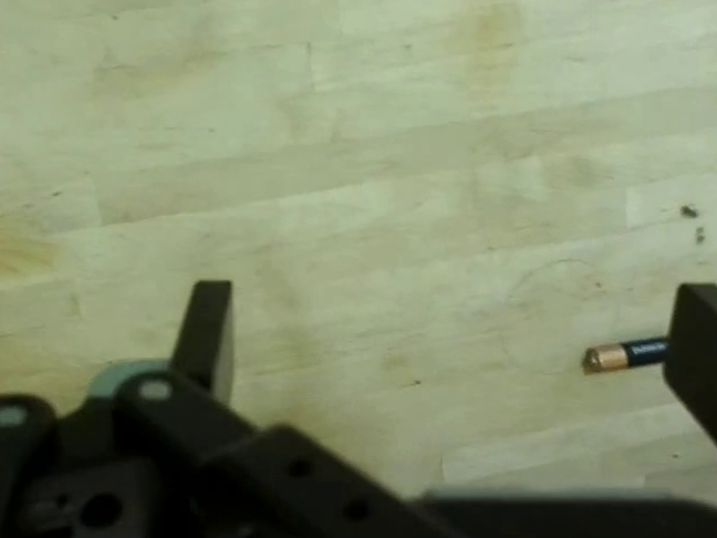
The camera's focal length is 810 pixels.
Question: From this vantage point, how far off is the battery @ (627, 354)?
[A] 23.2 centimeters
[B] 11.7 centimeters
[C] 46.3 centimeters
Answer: [C] 46.3 centimeters

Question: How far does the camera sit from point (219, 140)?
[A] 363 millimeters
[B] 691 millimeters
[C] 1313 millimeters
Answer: [A] 363 millimeters

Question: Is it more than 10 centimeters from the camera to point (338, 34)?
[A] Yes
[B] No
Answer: [A] Yes

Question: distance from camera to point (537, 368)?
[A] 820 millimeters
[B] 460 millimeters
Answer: [B] 460 millimeters

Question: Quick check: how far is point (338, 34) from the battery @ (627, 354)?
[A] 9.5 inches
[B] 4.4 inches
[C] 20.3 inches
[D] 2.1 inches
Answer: [A] 9.5 inches

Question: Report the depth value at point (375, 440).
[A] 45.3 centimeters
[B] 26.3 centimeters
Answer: [A] 45.3 centimeters

